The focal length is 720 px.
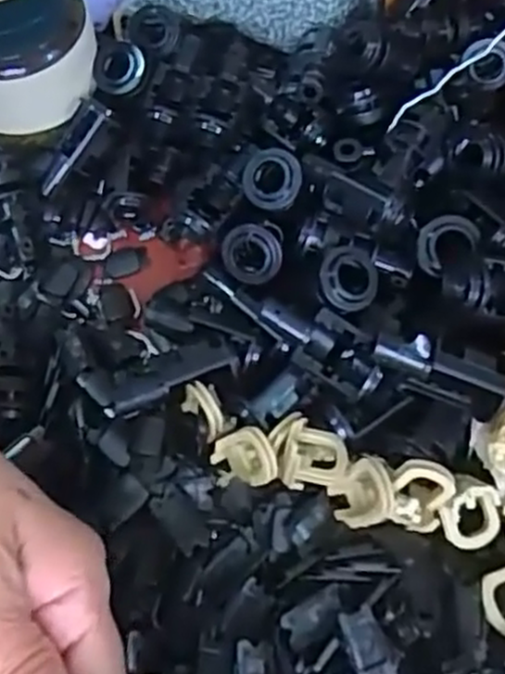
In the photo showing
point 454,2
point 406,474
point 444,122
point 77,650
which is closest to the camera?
point 77,650

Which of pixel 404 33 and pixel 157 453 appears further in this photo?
pixel 404 33

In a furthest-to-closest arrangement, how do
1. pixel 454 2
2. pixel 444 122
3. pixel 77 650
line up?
pixel 454 2 > pixel 444 122 > pixel 77 650

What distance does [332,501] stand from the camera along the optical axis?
30.4 cm

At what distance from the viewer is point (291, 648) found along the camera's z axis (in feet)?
0.919

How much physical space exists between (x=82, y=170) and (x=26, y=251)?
49 mm

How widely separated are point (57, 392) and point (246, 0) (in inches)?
8.47

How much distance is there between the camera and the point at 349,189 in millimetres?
303

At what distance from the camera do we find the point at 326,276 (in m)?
0.304

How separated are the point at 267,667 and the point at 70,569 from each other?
89 millimetres

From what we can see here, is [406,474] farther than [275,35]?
No

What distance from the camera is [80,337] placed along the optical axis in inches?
12.86

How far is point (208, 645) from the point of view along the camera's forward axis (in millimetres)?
281

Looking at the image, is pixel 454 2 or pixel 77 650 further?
pixel 454 2

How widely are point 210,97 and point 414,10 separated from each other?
0.392 ft

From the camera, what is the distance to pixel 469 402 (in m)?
0.300

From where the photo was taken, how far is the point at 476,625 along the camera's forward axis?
0.965ft

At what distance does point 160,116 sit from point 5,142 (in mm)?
86

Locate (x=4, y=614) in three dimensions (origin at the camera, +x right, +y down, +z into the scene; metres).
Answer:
(-0.066, 0.071, 0.206)

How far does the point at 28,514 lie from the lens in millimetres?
218

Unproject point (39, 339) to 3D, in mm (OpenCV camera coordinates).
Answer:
(-97, 0, 328)

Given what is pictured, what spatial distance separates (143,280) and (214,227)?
0.162ft

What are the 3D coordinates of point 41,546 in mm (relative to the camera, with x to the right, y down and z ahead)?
(-61, 57, 219)
